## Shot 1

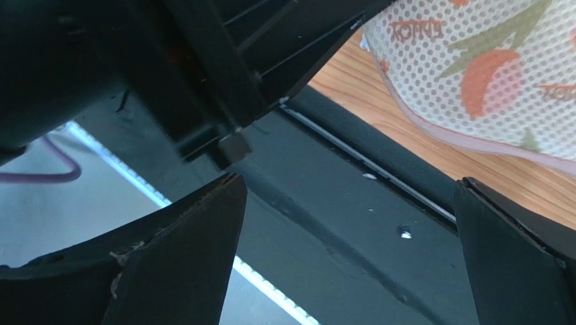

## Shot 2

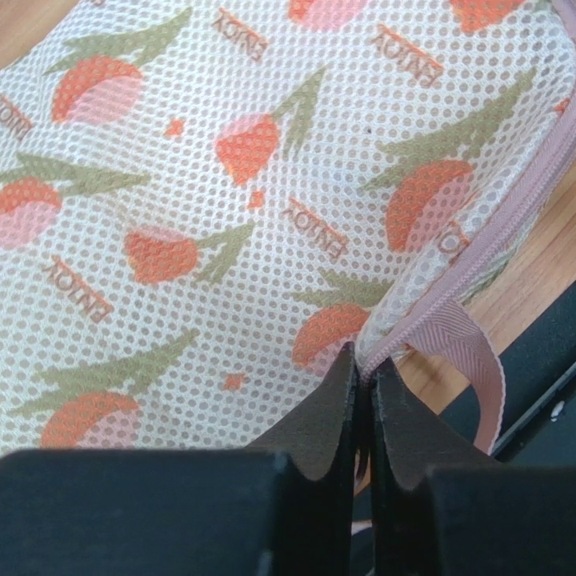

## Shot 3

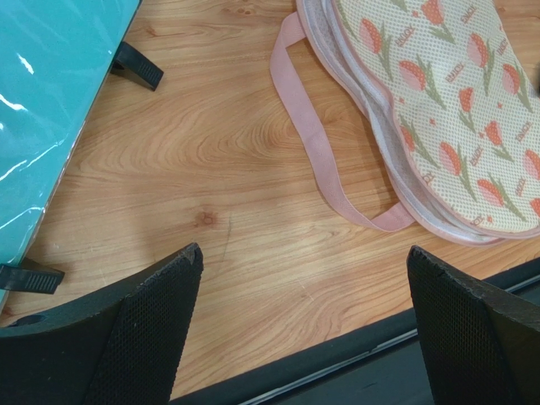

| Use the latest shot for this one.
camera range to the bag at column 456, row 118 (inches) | 12.2 |
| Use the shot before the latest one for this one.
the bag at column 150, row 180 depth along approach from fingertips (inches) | 1.9 |
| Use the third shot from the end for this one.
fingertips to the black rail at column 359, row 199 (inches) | 4.9 |
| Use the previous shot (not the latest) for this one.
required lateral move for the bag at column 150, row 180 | left |
